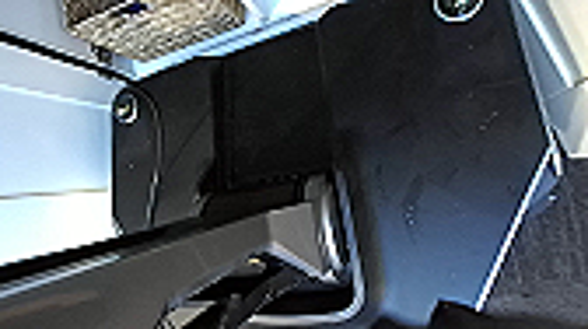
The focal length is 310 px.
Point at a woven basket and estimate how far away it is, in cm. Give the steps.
Location: (145, 29)
Opposite edges: (68, 29), (229, 29)
Apparent size = 229 - 68 = 161 px
Real size ≈ 31.8 cm
Distance = focal length * real size / apparent size = 310 * 31.8 / 161 = 61.2 cm
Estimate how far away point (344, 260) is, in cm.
34.9
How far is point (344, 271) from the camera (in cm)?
37.5
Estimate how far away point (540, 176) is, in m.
0.32
